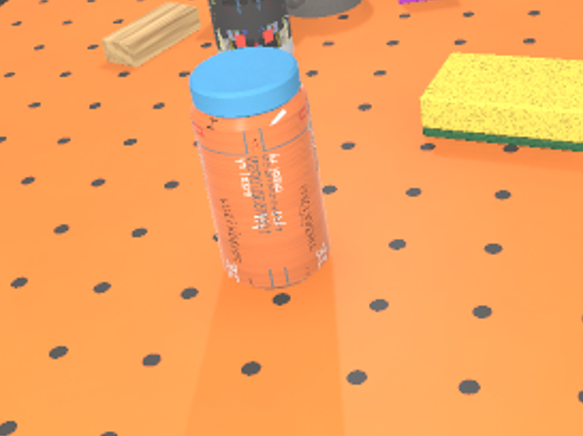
### For this image, determine the depth of the jar at (259, 165). (in inches) Leave out the unit.
20.7

### How much distance lies between the jar at (259, 165) and the surface at (116, 95), point to point, in inches? Leave out the unit.
13.1

### Estimate, in the real 3D scene, the distance from the surface at (385, 65) to the block at (150, 35). (in inches) Leave out the unit.
8.4

### The surface at (282, 63) and the block at (150, 35): which is further from the camera?
block at (150, 35)

### How much extra depth does the surface at (556, 16) have over the surface at (274, 182), in inches? Leave out the unit.
11.7

### What's the camera depth reading for the surface at (203, 71), in inches? Leave out the unit.
21.0

